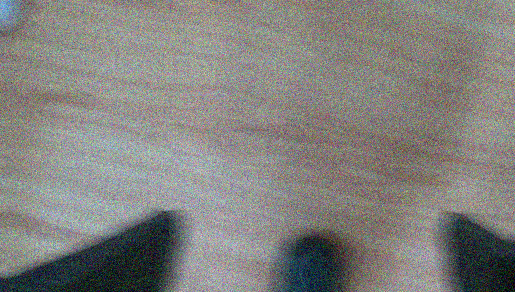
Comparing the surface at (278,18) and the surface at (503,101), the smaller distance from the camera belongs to the surface at (503,101).
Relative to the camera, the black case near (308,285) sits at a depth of 273 mm.
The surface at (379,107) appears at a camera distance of 275 mm.
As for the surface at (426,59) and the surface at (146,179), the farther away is the surface at (146,179).
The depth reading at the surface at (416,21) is 265 mm.
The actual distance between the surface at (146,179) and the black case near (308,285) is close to 137 mm.
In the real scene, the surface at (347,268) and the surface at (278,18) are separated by 171 mm, point to point.
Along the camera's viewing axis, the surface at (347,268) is 288 mm out.
